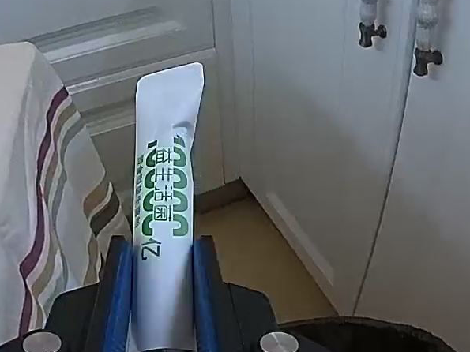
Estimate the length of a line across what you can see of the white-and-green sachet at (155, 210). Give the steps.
True size ≈ 1.7 cm
Edge pixels: (134, 210), (193, 212)
Size in the image = √((193 − 134)² + (212 − 210)²) = 59 px
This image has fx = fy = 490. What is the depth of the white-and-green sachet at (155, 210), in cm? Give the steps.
Depth = focal length × true size ÷ size in the image = 490 × 1.7 ÷ 59 = 14.1 cm
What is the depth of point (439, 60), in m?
0.38
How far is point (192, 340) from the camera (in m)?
0.11
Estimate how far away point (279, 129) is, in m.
0.76
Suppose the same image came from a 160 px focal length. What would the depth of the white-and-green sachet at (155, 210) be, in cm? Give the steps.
Depth = focal length × true size ÷ size in the image = 160 × 1.7 ÷ 59 = 4.6 cm
